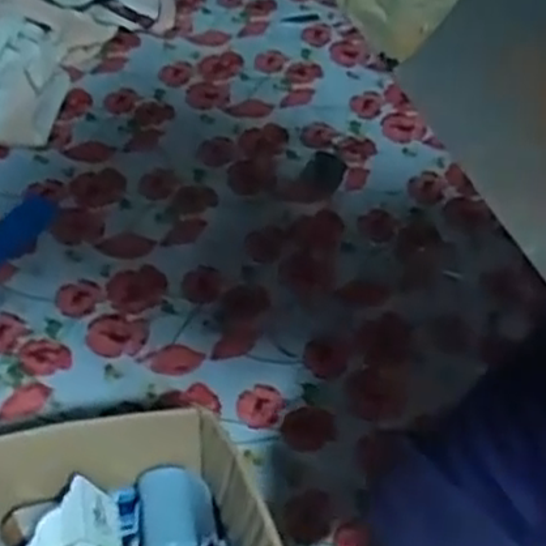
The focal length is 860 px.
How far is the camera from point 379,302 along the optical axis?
761 mm

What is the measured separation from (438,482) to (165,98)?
62.2cm

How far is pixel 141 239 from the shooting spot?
81.7cm

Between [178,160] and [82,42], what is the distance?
0.210 metres

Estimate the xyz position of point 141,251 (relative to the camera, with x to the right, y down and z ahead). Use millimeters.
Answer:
(-122, -21, 808)

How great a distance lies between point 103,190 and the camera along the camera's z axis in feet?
2.800

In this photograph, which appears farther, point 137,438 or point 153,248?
point 153,248

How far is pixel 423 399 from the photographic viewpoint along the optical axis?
27.83 inches

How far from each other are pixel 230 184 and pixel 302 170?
0.073 m

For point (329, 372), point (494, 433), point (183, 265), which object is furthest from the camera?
point (183, 265)

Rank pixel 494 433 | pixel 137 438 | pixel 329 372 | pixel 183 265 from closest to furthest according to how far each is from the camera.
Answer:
pixel 494 433 < pixel 137 438 < pixel 329 372 < pixel 183 265

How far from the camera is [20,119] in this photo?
34.72 inches

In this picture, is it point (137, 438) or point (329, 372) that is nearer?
point (137, 438)

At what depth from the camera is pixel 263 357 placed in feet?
2.408

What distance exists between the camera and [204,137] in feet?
2.922

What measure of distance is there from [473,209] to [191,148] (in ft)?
0.952

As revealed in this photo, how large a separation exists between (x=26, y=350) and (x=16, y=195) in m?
0.187

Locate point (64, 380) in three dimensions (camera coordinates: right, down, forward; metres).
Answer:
(-0.170, 0.087, 0.720)

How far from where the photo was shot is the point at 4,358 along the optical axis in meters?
0.727

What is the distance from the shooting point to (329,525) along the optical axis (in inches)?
25.38

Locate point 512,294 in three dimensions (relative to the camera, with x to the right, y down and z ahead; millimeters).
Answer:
(214, 19, 770)

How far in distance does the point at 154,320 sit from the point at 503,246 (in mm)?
324

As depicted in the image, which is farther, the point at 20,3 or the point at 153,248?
the point at 20,3
